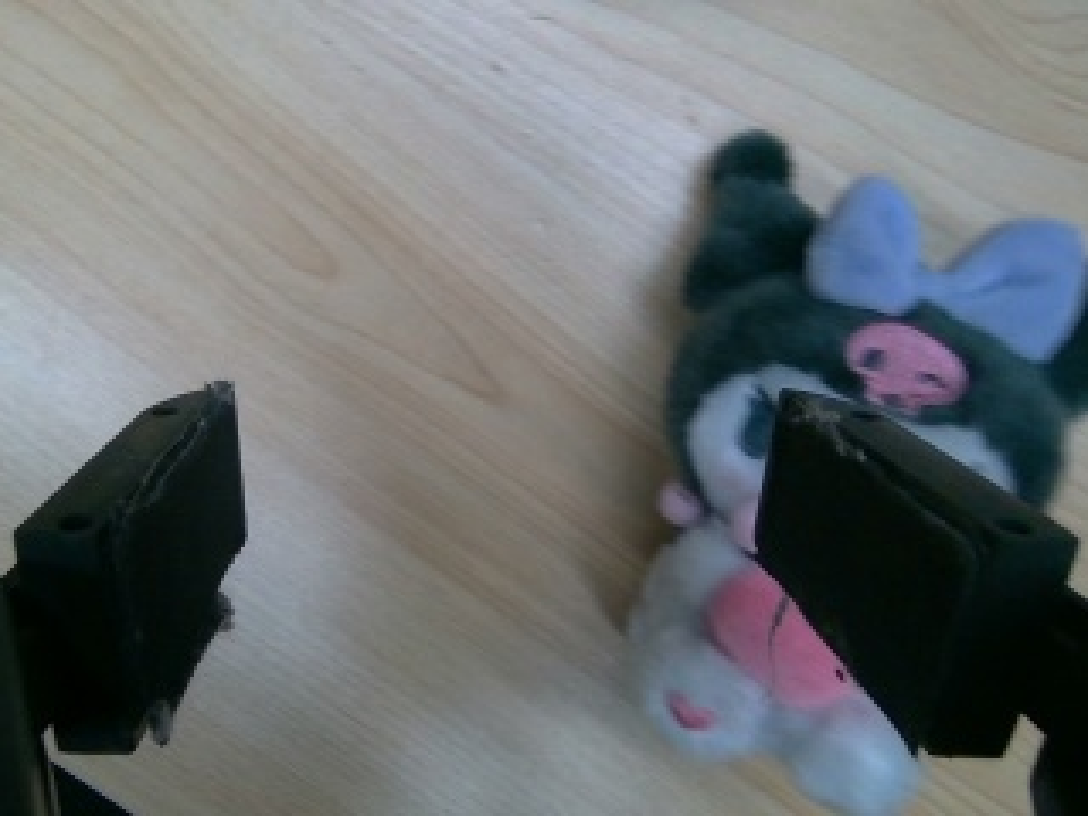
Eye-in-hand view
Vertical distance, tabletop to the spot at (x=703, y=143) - 0 centimeters
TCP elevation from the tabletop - 6 centimeters
